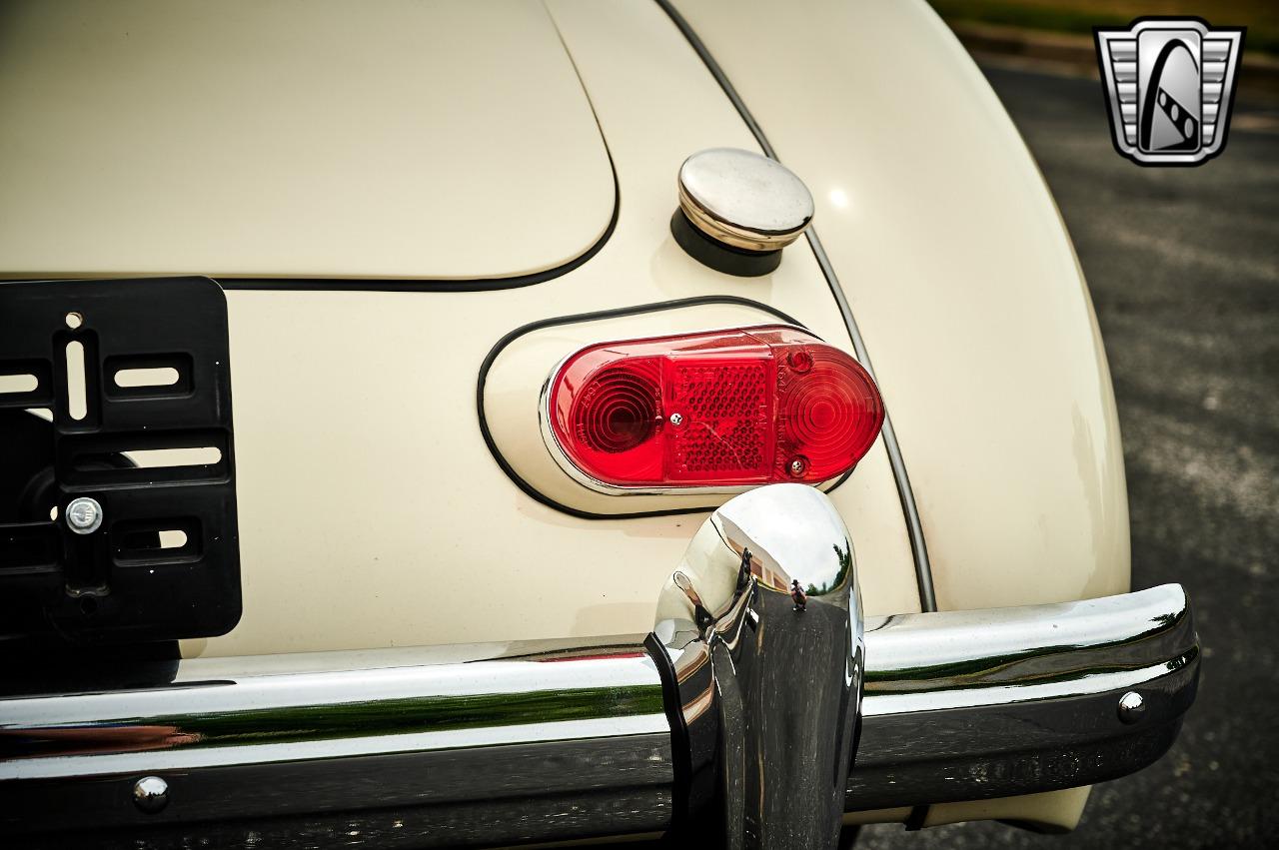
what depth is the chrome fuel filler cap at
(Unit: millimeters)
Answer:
897
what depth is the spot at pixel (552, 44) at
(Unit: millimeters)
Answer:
983
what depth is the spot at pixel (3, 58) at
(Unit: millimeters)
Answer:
912
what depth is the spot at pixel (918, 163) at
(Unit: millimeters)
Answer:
1011
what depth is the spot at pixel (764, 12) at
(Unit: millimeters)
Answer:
1088
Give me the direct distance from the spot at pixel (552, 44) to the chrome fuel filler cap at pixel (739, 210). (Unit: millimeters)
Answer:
158
